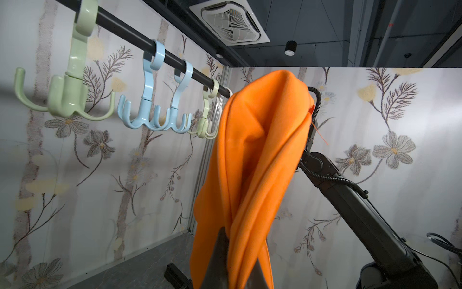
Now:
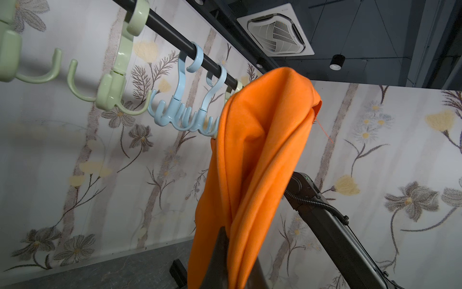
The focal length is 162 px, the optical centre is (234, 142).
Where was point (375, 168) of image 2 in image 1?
[326, 138]
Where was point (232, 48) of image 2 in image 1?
[187, 40]
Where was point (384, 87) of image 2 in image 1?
[326, 68]
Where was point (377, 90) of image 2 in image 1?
[322, 72]
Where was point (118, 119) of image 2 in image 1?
[67, 127]
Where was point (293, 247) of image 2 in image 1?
hidden
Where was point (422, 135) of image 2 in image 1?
[357, 106]
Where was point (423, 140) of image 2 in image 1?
[357, 110]
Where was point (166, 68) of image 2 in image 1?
[117, 66]
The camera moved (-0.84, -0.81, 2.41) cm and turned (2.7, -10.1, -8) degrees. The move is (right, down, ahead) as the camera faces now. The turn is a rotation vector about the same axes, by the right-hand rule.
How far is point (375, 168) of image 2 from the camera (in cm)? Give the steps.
Match in image 1: (326, 138)
Lens distortion: small
Without the rotation = (326, 138) rotated by (-2.7, 10.1, 8) degrees = (368, 162)
Shift in x = 368 - 375 = -7 px, too small to triangulate
Estimated depth: about 55.0 cm
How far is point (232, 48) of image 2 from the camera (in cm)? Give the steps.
Match in image 1: (187, 40)
Lens distortion: small, but non-square pixels can throw off triangulation
Estimated depth: about 76.1 cm
